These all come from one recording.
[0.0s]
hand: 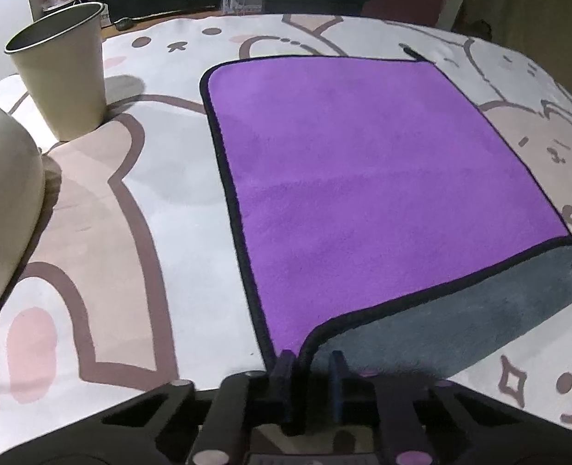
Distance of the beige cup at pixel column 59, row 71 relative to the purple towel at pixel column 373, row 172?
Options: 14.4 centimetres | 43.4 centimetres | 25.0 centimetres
25.0 centimetres
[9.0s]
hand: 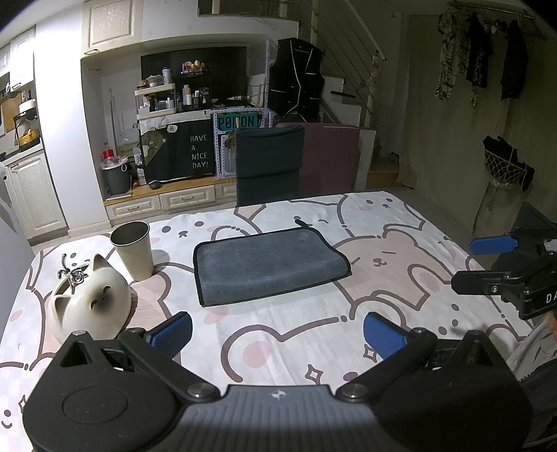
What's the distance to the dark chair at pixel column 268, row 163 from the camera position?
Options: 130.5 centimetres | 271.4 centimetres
130.5 centimetres
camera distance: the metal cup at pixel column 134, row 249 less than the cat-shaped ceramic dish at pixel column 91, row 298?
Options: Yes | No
No
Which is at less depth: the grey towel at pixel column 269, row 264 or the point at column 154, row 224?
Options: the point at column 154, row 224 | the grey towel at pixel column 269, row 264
the grey towel at pixel column 269, row 264
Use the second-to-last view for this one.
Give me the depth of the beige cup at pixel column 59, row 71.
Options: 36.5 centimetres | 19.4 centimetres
19.4 centimetres
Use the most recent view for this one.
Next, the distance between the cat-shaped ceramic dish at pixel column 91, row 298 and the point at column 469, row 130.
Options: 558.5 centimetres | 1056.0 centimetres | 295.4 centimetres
295.4 centimetres
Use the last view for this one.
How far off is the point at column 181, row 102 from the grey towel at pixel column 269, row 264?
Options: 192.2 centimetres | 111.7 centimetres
192.2 centimetres
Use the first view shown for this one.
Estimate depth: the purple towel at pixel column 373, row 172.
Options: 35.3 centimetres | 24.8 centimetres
24.8 centimetres
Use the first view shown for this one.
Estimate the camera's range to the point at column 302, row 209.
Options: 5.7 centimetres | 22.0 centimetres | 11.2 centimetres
22.0 centimetres
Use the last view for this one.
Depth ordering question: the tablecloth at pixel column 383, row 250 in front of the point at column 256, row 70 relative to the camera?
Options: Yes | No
Yes
